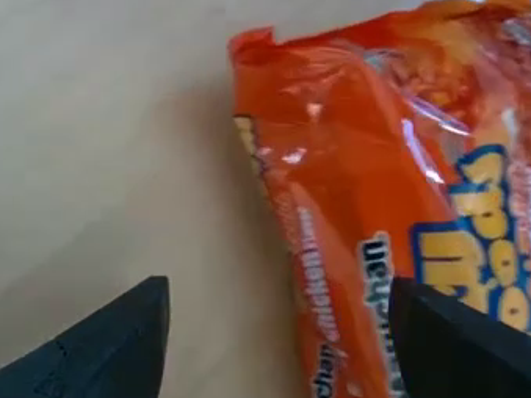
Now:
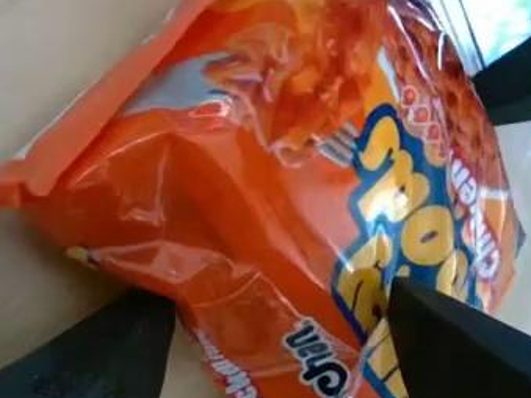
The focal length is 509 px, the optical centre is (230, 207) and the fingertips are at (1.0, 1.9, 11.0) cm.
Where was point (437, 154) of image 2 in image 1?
[517, 207]
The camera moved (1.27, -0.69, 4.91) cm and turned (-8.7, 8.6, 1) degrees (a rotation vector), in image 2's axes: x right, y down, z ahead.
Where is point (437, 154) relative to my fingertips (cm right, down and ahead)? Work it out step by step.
Same point in image 1: (517, 207)
Lens distortion: too large to triangulate
Depth ≈ 11.9 cm
Right of the camera = (x - centre x) × depth / focal length = (437 - 230) × 11.9 / 509 = 4.8 cm
Down from the camera = (y - centre y) × depth / focal length = (154 - 207) × 11.9 / 509 = -1.2 cm
Offset = (right, down, depth) - fingertips = (4.8, -1.2, 11.9) - (1.0, 1.9, 11.0) = (3.8, -3.1, 0.9) cm
Would the fingertips close on that exact spot? no
